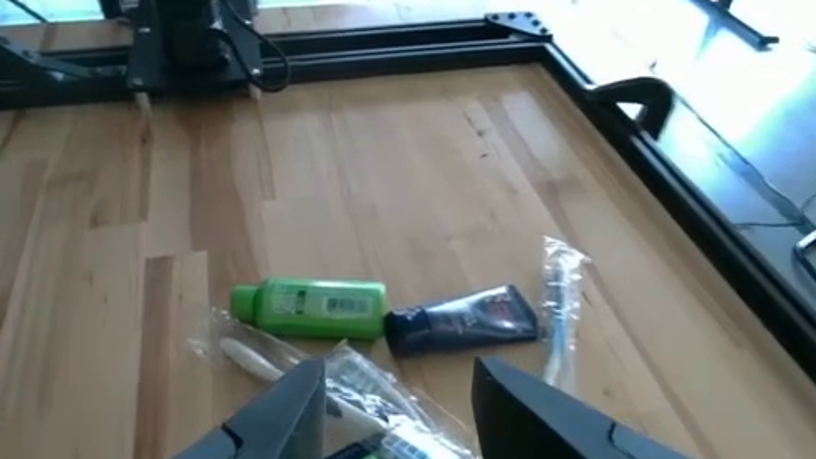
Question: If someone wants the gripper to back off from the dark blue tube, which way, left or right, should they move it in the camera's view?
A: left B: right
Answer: A: left

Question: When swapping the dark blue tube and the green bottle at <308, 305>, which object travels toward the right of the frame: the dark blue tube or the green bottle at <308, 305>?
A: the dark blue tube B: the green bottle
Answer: B: the green bottle

